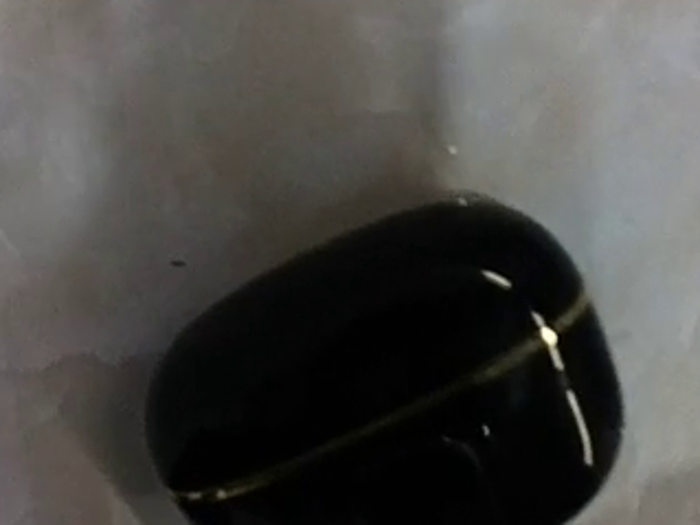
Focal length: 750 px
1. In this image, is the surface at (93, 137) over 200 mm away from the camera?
No
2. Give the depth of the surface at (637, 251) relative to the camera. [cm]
Depth: 9.6 cm.
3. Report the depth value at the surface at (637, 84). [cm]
8.9 cm.
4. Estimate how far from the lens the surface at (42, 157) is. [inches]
It's about 3.3 in away.
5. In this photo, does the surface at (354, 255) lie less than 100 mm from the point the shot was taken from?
Yes
